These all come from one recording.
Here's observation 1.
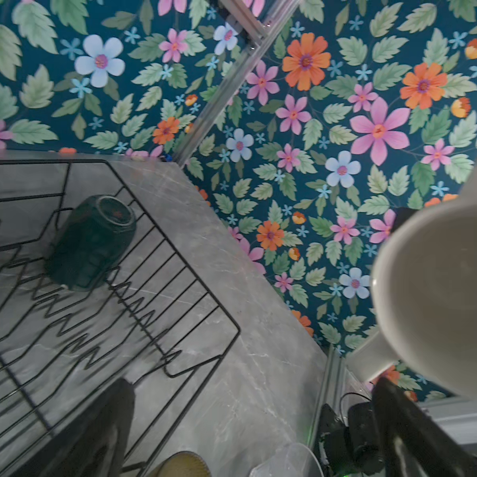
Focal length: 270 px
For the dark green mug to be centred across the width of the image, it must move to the right.
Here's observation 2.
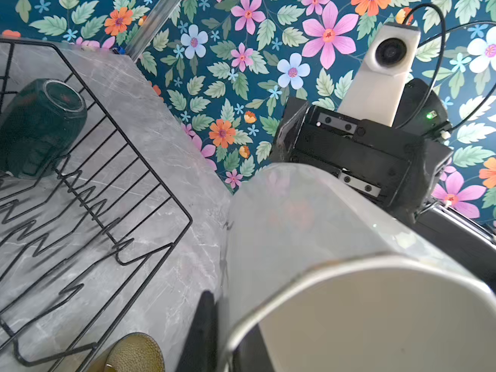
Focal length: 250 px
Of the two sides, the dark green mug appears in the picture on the left.
